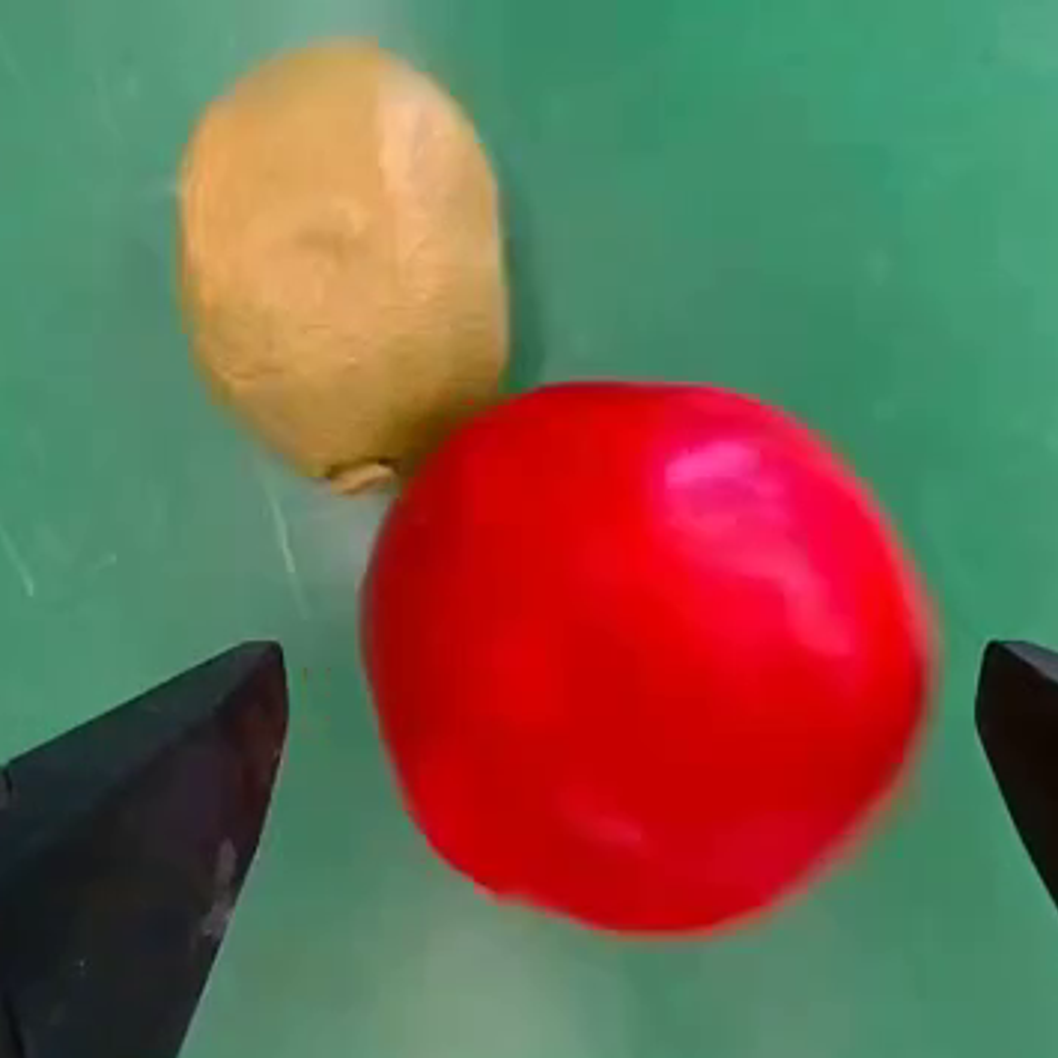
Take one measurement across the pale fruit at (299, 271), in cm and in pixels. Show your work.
True size ≈ 4.2 cm
Edges: (176, 284), (503, 251)
Size in the image = √((503 - 176)² + (284 - 251)²) = 329 px
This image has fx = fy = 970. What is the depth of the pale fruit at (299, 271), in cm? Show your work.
Depth = focal length × true size / size in the image = 970 × 4.2 / 329 = 12.4 cm
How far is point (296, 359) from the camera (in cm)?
12.1
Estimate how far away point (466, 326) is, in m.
0.127
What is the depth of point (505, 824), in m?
0.106
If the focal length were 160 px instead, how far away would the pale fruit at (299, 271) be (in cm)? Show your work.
Depth = focal length × true size / size in the image = 160 × 4.2 / 329 = 2.0 cm
